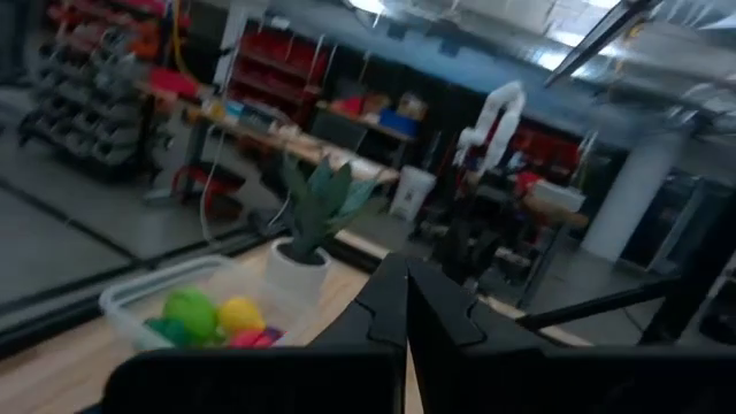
1. Any idea how wide the bright green toy produce at (188, 308) is?
About 0.040 m.
2. Compute the real length of the bright green toy produce at (188, 308).
About 0.066 m.
